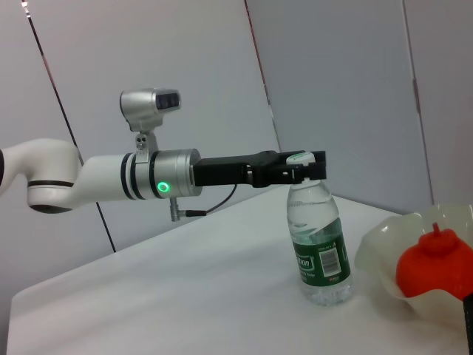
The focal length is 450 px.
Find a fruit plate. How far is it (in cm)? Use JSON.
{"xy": [383, 244], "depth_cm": 55.1}
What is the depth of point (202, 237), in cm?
84.1
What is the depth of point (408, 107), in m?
0.624
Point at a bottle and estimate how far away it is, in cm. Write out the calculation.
Position in the image: (314, 223)
Edges: (305, 180), (331, 304)
Size in pixels = √((331 - 305)² + (304 - 180)²) = 127 px
True size ≈ 15.1 cm
Distance from the camera = focal length × true size / size in pixels = 450 × 15.1 / 127 = 53.5 cm
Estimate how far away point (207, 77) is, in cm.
91.0
